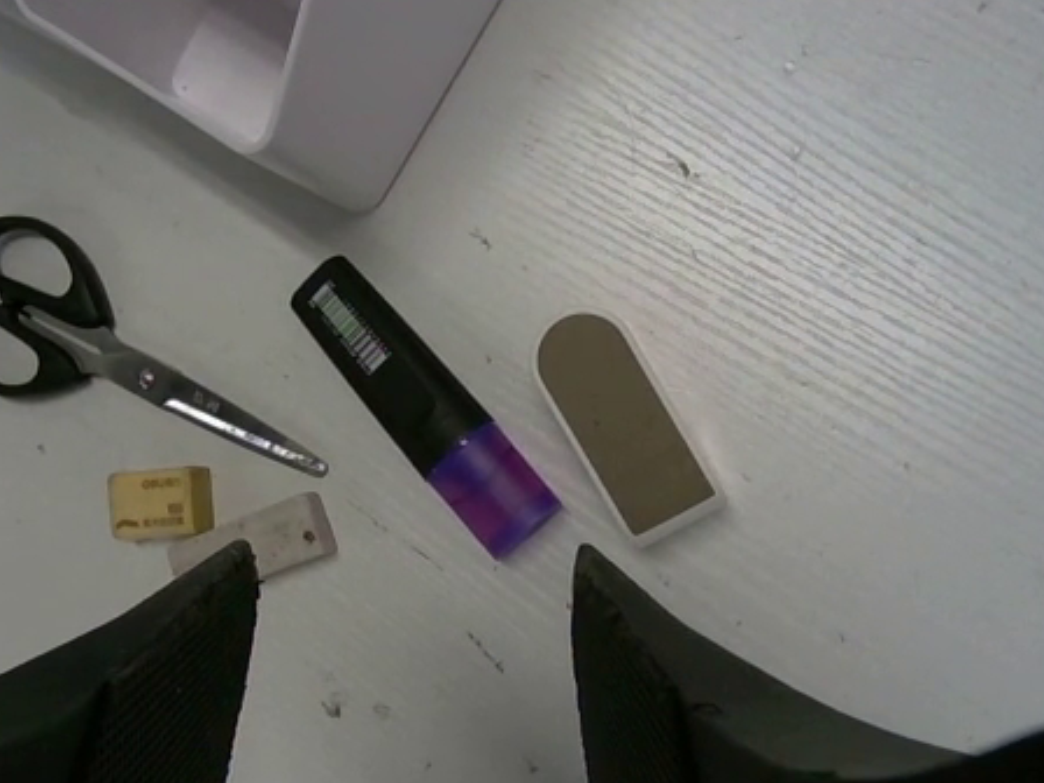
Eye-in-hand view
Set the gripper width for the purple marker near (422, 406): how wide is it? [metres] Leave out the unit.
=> 0.026
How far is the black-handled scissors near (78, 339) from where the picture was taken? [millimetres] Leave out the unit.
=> 320
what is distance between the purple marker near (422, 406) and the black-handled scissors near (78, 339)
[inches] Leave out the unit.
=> 5.3
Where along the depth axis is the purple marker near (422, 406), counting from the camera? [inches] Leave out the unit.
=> 10.7
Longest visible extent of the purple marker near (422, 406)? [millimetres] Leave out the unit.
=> 105
